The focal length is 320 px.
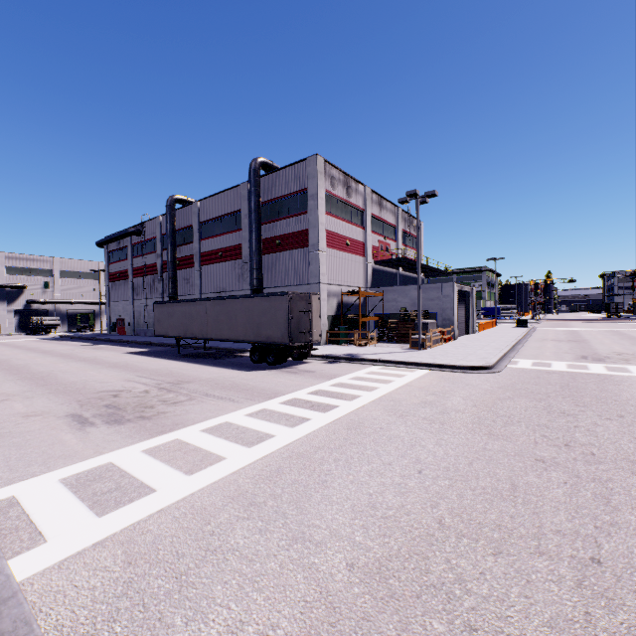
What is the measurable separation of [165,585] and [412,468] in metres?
4.12

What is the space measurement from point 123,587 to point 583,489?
6.46m

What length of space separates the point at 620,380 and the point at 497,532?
491 inches

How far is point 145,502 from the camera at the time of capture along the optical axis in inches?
194

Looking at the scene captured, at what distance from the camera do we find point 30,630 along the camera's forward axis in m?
2.87

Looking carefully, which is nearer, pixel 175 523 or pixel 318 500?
pixel 175 523

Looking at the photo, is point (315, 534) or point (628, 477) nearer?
point (315, 534)

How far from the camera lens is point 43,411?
9820 millimetres

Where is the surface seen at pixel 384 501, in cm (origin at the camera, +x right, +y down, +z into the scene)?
(100, 277, 481)

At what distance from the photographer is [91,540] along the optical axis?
13.5 feet

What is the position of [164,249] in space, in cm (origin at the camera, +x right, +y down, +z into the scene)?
(-1881, -834, 3897)

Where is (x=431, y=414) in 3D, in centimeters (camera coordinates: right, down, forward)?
(312, 266, 872)

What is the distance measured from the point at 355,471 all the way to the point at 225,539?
2.49m

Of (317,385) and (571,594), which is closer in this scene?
(571,594)

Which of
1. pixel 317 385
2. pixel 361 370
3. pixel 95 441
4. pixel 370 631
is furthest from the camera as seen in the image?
pixel 361 370

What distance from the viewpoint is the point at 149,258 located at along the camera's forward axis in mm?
41250

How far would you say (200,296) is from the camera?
34438 mm

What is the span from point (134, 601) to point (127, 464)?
3515mm

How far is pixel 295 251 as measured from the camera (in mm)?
26531

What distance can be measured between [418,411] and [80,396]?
468 inches

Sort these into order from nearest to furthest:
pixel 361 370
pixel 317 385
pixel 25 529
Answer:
pixel 25 529 < pixel 317 385 < pixel 361 370

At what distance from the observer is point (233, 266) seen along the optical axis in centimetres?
3138

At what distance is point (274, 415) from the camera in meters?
8.94
